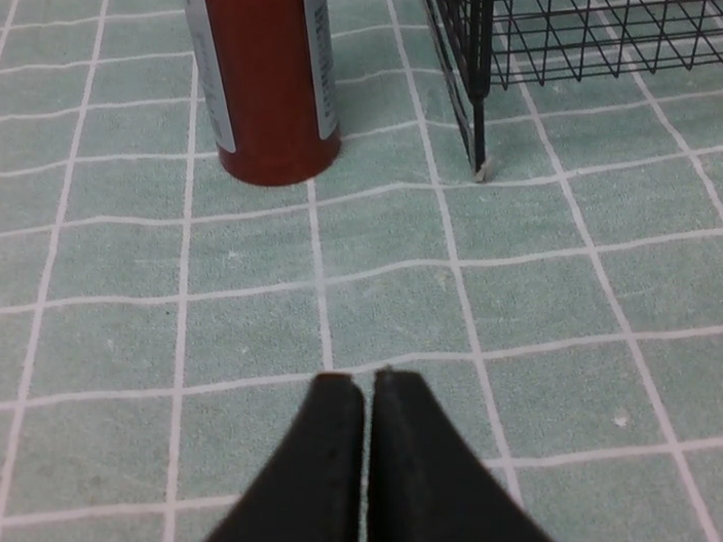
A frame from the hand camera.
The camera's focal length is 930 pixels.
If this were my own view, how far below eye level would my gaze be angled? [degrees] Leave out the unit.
46
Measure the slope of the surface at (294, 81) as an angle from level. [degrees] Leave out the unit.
89
